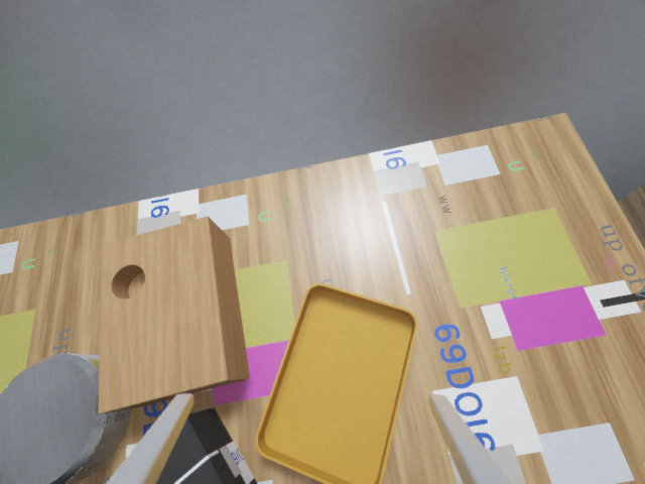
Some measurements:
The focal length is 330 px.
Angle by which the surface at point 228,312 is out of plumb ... 0 deg
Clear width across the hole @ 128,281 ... 25 mm
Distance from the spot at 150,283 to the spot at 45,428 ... 111 mm
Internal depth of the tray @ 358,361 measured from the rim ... 16 mm
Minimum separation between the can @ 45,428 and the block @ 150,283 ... 5 mm
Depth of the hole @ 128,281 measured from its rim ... 19 mm
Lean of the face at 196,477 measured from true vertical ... 90 deg
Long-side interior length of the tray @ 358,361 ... 116 mm
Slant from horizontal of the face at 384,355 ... 0 deg
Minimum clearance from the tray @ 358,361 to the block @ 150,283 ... 22 mm
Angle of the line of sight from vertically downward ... 22 deg
